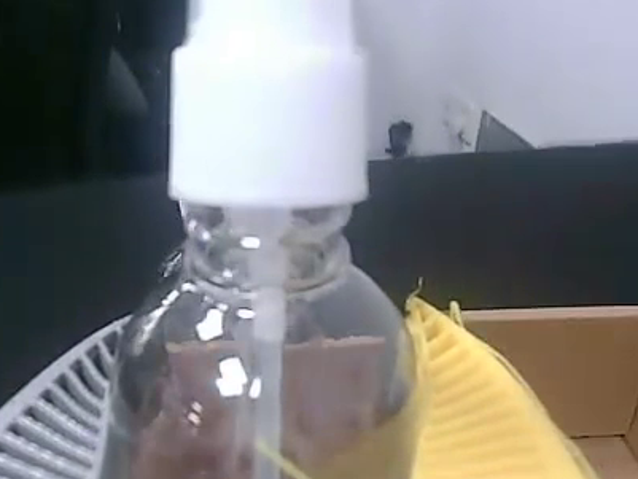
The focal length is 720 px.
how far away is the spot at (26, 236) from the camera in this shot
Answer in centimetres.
36.7 centimetres

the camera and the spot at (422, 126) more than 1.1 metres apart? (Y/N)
Y

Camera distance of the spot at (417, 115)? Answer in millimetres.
1613 millimetres

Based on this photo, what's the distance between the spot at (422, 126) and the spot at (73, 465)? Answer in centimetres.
157.7 centimetres

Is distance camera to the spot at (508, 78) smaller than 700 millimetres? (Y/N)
N

